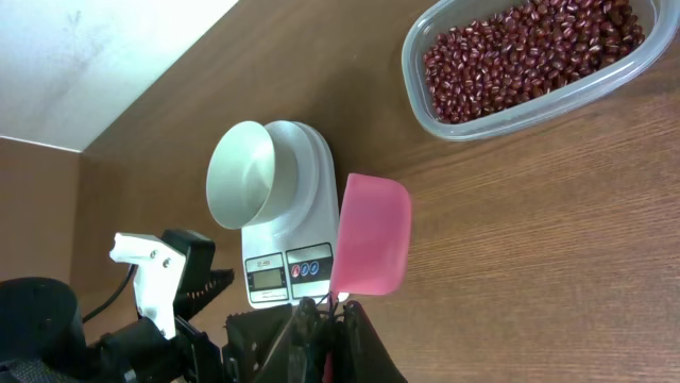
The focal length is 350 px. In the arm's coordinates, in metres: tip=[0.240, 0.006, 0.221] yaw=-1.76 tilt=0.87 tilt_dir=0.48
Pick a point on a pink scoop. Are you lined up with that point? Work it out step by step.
Pink scoop: pixel (374, 230)
Spot straight below the gripper: (509, 285)
Offset right in the image ≈ 0.006 m (measured parallel to the ground, though from here the point appears left of the landing spot)
Offset up in the image ≈ 0.025 m
Image right, in the arm's axes = (cos(yaw), sin(yaw)) = (cos(-1.76), sin(-1.76)) = (-0.188, -0.982)
Image up, in the arm's axes = (-sin(yaw), cos(yaw)) = (0.982, -0.188)
Move = offset right × image right + offset up × image up = 0.006 × (-0.188, -0.982) + 0.025 × (0.982, -0.188) = (0.023, -0.011) m
Target = tip + move = (0.240, 0.006) + (0.023, -0.011) = (0.263, -0.005) m
Length of the move = √(0.023² + (-0.011)²) = 0.025 m
Lined up (within 0.02 m)? 0.025 ≥ 0.02, so no
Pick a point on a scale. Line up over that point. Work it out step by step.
Scale: pixel (289, 244)
Spot straight below the gripper: (509, 285)
Offset right in the image ≈ -0.227 m
Offset up in the image ≈ 0.040 m
Image right, in the arm's axes = (cos(yaw), sin(yaw)) = (cos(-1.76), sin(-1.76)) = (-0.188, -0.982)
Image up, in the arm's axes = (-sin(yaw), cos(yaw)) = (0.982, -0.188)
Move = offset right × image right + offset up × image up = -0.227 × (-0.188, -0.982) + 0.040 × (0.982, -0.188) = (0.082, 0.215) m
Target = tip + move = (0.240, 0.006) + (0.082, 0.215) = (0.322, 0.221) m
Length of the move = √(0.082² + 0.215²) = 0.230 m
Lined up to begin with (within 0.02 m)? 0.230 ≥ 0.02, so no
